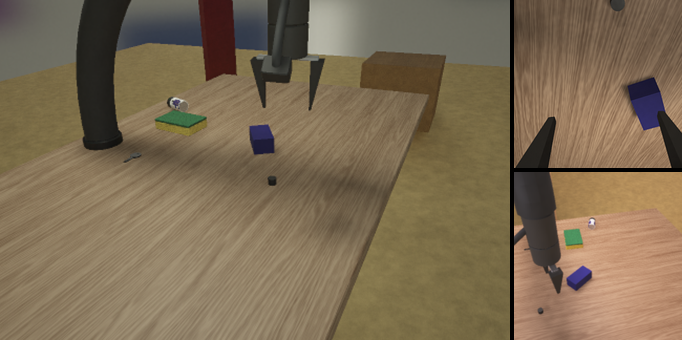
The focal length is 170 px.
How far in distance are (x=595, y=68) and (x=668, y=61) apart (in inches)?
4.38

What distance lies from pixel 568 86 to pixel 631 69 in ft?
0.346

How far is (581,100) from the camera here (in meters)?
0.309

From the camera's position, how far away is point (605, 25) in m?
0.224

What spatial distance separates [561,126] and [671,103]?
219mm

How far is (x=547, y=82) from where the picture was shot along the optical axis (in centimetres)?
28.3

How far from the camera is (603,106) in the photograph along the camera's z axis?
1.051 feet

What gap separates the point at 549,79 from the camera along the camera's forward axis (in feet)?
0.912

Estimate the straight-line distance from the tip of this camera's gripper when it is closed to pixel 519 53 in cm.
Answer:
17.4

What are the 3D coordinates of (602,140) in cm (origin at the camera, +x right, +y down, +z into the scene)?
(1.0, 12.6, 39.1)

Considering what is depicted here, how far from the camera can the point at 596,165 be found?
46.7 cm

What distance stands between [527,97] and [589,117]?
4.59 inches

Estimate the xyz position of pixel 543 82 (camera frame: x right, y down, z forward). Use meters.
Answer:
(-0.086, -0.002, 0.282)

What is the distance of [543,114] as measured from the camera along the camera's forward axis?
331 mm

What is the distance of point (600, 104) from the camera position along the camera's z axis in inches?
12.50

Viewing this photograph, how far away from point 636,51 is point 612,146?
25.2cm

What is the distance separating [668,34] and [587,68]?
0.125 meters

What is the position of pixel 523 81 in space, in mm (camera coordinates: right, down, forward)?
(-117, -4, 281)

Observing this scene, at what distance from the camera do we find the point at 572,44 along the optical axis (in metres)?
0.240
